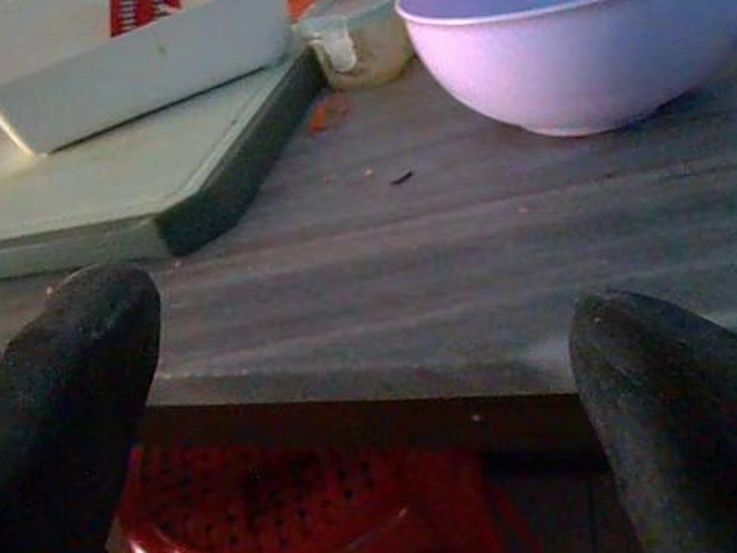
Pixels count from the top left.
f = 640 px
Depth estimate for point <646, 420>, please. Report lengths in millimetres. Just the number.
83
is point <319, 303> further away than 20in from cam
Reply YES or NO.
NO
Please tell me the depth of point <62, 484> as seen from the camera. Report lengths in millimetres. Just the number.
64
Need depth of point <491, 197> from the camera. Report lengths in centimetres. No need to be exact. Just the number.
25
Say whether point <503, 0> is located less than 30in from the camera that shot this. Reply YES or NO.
YES
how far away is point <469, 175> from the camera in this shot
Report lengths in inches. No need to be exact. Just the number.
10
